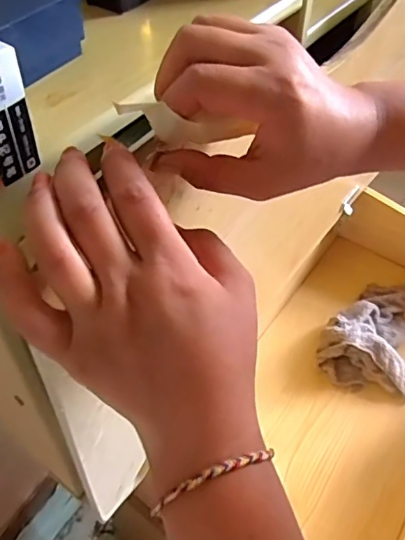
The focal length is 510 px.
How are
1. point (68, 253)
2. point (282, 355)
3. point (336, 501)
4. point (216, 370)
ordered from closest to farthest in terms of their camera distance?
1. point (68, 253)
2. point (216, 370)
3. point (336, 501)
4. point (282, 355)

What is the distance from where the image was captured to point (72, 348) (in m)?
0.232

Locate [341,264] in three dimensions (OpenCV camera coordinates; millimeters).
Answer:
(279, -13, 1018)

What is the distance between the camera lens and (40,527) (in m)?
1.139

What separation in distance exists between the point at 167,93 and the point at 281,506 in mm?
193

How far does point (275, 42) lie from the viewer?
0.790ft

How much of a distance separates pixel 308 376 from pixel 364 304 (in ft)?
0.535

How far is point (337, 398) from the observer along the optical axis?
0.818m

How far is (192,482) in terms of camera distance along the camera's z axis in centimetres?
23.1

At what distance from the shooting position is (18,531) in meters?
1.076

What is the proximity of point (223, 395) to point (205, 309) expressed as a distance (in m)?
0.038

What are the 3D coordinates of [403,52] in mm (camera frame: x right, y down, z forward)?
(261, -281, 624)

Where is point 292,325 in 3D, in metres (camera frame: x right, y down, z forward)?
(0.155, 0.093, 0.883)

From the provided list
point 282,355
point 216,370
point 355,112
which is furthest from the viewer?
point 282,355

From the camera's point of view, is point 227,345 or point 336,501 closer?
point 227,345

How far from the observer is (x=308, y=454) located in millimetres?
764

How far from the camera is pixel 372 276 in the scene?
1004mm

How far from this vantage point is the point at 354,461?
0.762m

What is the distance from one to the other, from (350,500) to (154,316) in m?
0.624

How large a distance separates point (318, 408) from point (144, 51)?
61.0 cm

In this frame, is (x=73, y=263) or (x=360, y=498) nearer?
(x=73, y=263)

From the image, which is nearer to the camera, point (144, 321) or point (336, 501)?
point (144, 321)

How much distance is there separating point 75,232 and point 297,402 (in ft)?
2.175
